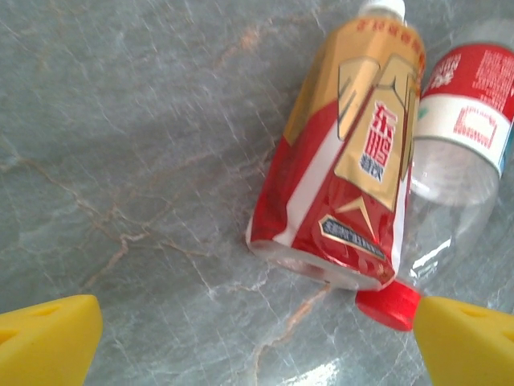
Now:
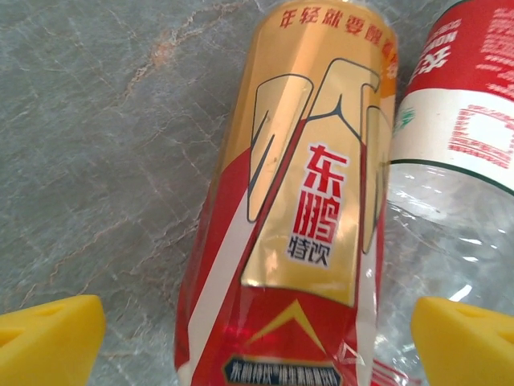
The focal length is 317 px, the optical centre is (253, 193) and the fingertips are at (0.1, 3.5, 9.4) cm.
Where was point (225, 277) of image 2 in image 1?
[322, 170]
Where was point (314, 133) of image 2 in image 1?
[379, 95]
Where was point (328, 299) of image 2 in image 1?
[379, 202]
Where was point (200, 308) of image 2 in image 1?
[302, 187]
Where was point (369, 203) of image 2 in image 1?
[406, 149]
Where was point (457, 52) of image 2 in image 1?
[459, 74]
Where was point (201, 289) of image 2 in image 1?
[302, 176]
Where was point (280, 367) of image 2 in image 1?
[353, 233]
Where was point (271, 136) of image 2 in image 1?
[353, 91]
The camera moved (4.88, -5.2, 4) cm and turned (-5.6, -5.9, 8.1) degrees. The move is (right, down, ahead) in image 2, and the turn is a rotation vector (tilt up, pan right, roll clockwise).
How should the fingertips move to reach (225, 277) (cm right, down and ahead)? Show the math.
Match in image 1: (322, 170)
Lens distortion: small
Corrected for the turn = (322, 170) rotated by (5.6, 5.9, -8.1) degrees = (352, 125)
Disparity in y = 125 - 277 = -152 px
Pixels from centre = 125 - 193 = -68 px
Depth = (focal length · move down - pixels from centre · move ahead) / disparity = (317 · (-5.2) - (-68) · 4) / (-152) = (-1648.4 - (-272)) / (-152) = -1376.4 / (-152) = 9.1 cm
Right of the camera = (x - centre x) · depth / focal length = (225 - 253) · 9.1 / 317 = -0.8 cm
Down from the camera = (y - centre y) · depth / focal length = (277 - 193) · 9.1 / 317 = 2.4 cm
From the fingertips = (right, down, depth) - fingertips = (-0.8, 2.4, 9.1) - (0.1, 3.5, 9.4) = (-0.9, -1.1, -0.3) cm
If I closed now, would that point be between the fingertips? maybe
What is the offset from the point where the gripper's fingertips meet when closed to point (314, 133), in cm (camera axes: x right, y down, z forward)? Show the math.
Match in image 1: (379, 95)
Lens distortion: small
Corrected for the turn = (379, 95) rotated by (5.6, 5.9, -8.1) degrees = (405, 33)
Disparity in y = 33 - 133 = -100 px
Pixels from centre = 33 - 193 = -160 px
Depth = (focal length · move down - pixels from centre · move ahead) / disparity = (317 · (-5.2) - (-160) · 4) / (-100) = (-1648.4 - (-640)) / (-100) = -1008.4 / (-100) = 10.1 cm
Right of the camera = (x - centre x) · depth / focal length = (314 - 253) · 10.1 / 317 = 1.9 cm
Down from the camera = (y - centre y) · depth / focal length = (133 - 193) · 10.1 / 317 = -1.9 cm
From the fingertips = (right, down, depth) - fingertips = (1.9, -1.9, 10.1) - (0.1, 3.5, 9.4) = (1.8, -5.4, 0.7) cm
If I closed now, would that point be between the fingertips? no
